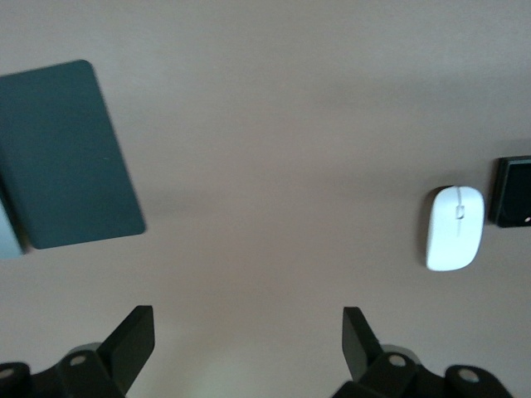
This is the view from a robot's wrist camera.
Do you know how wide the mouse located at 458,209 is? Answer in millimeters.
roughly 61 mm
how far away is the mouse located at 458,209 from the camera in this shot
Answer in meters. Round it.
roughly 0.37 m
